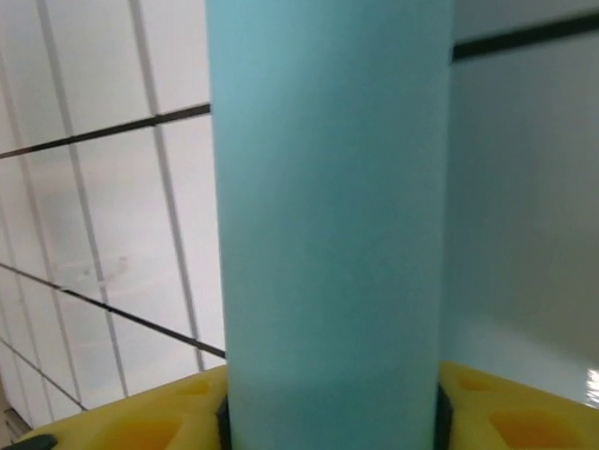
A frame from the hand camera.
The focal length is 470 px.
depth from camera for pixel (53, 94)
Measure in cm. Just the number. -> 27.1
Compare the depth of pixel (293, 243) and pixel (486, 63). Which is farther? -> pixel (486, 63)
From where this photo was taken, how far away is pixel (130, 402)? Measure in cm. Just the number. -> 7.5
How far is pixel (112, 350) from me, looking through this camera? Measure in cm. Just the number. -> 29.9
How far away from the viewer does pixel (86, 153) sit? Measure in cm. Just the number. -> 25.6
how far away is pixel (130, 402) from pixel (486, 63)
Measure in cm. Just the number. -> 9.3
